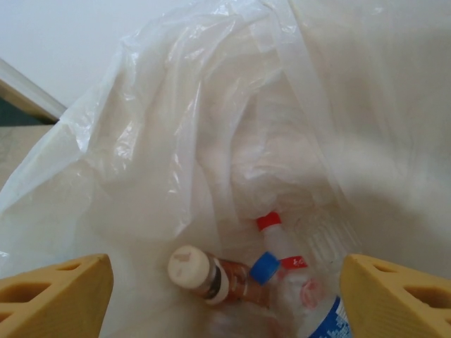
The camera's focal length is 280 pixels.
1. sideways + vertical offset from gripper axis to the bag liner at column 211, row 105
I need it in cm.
1.0 cm left, then 2.8 cm up
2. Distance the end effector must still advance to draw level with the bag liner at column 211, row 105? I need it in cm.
approximately 10.6 cm
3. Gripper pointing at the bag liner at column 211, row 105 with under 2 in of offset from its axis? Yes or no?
yes
